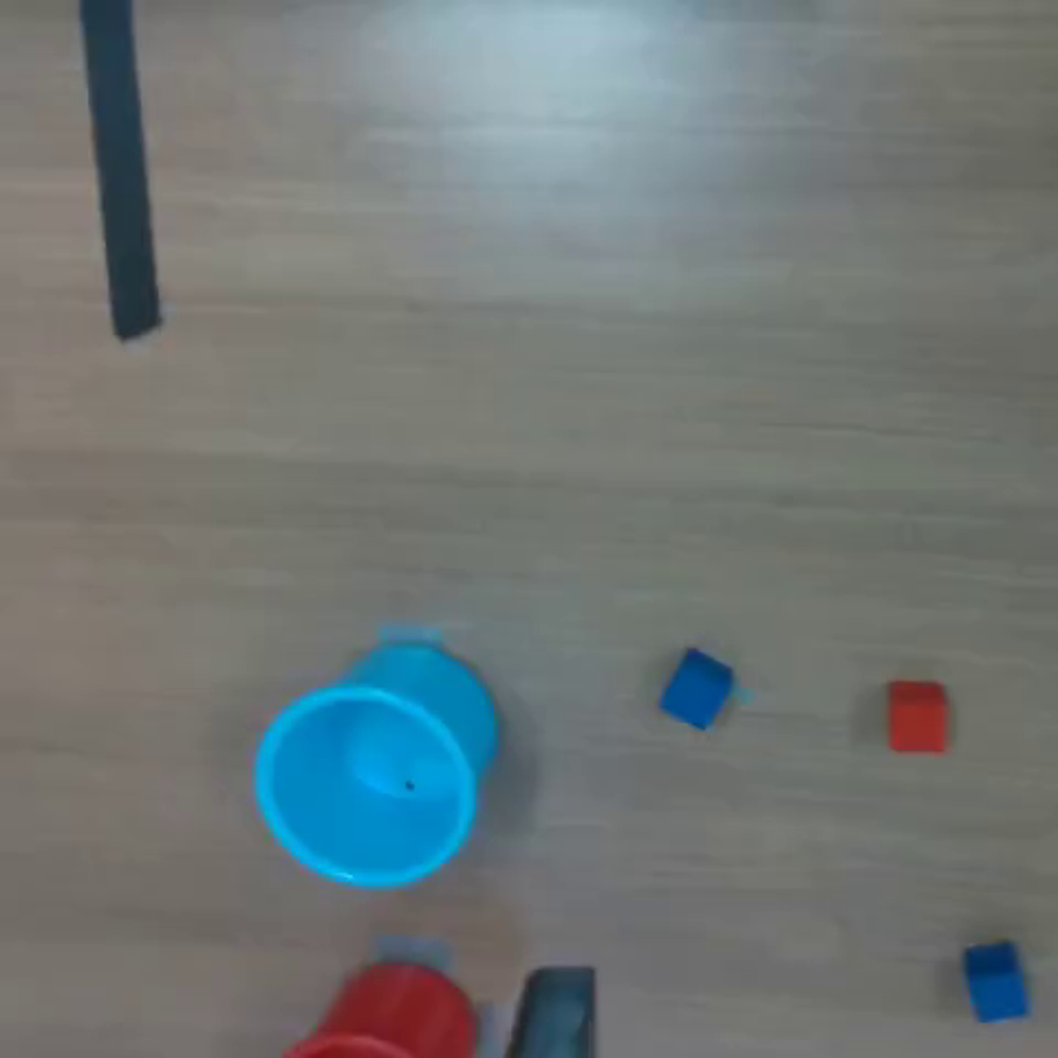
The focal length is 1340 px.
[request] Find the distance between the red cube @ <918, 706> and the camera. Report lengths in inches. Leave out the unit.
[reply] 24
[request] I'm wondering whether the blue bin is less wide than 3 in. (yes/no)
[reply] no
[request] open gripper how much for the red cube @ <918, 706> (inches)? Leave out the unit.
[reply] 1
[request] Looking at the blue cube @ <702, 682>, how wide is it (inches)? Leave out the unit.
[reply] 1
